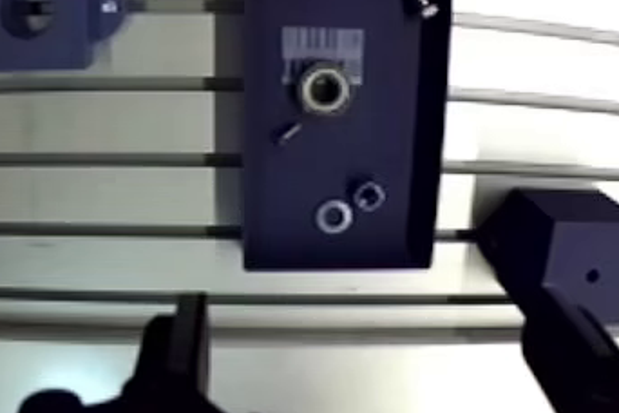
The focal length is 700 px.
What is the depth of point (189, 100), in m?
0.44
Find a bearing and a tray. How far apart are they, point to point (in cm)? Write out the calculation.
Bearing: at (323, 87), depth ≈ 42.8 cm
Tray: at (272, 227), depth ≈ 46.3 cm
Gap in the image plane ≈ 9.2 cm
Depth gap = 46.3 − 42.8 = 3.5 cm
Distance = √(gap in the image plane² + depth gap²) = √(9.2² + 3.5²) = 9.8 cm
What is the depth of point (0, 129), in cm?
44.0
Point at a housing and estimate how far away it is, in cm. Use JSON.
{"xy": [35, 11], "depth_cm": 41.3}
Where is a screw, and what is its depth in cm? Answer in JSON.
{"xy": [424, 2], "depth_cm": 39.9}
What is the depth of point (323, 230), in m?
0.46
